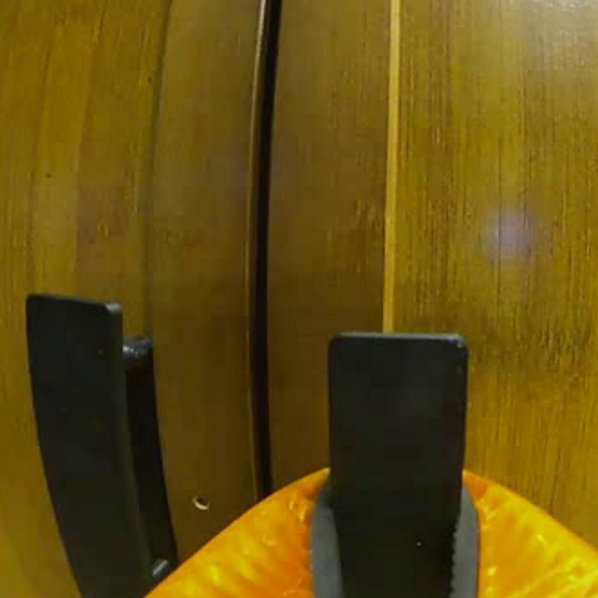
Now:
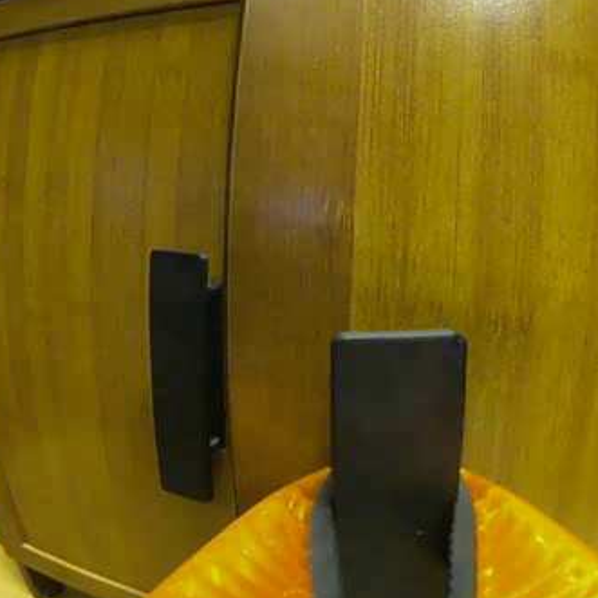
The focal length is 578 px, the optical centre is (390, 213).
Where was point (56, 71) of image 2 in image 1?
out of view
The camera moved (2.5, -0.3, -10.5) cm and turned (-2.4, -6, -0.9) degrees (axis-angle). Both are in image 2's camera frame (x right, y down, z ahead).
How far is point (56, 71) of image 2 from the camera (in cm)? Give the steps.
In image 1: out of view, so can't triangulate
Estimated depth ≈ 30.3 cm
